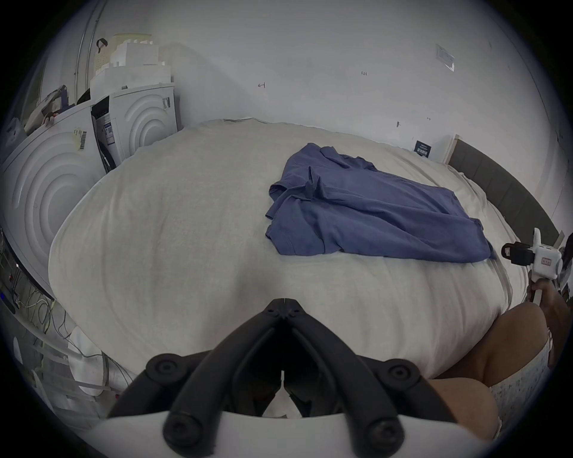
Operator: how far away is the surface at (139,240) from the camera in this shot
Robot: About 20.4 centimeters.
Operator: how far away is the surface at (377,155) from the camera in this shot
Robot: About 60.7 centimeters.
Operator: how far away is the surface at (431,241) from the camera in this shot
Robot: About 24.1 centimeters.
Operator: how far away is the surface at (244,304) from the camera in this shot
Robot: About 16.4 centimeters.
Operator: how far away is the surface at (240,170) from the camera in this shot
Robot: About 37.2 centimeters.
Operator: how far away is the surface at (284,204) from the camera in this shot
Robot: About 26.8 centimeters.
